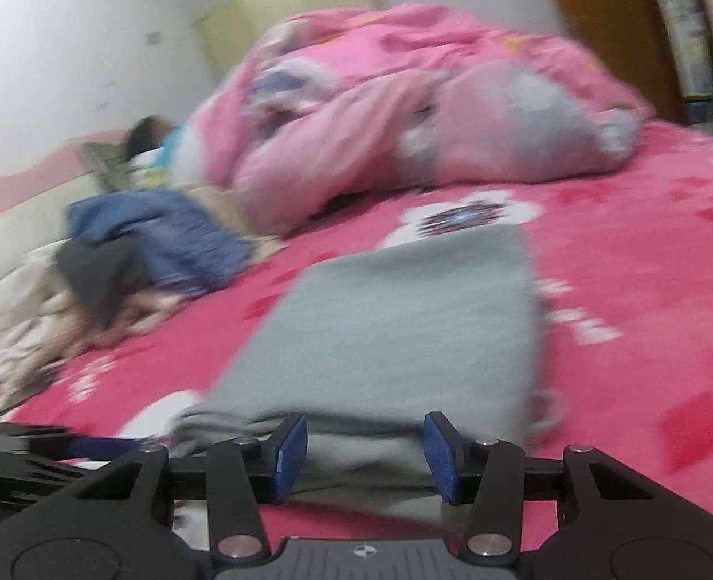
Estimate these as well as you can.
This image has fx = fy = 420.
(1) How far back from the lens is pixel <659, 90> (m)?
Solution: Approximately 1.867 meters.
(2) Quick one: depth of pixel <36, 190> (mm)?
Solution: Approximately 1162 millimeters.
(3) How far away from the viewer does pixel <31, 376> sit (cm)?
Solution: Approximately 63.4 centimeters.
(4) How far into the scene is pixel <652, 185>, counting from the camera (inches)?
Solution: Approximately 20.2 inches.
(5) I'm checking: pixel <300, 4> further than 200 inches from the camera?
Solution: No.
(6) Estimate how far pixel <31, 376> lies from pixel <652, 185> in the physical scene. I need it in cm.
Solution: Approximately 111.0 centimeters.
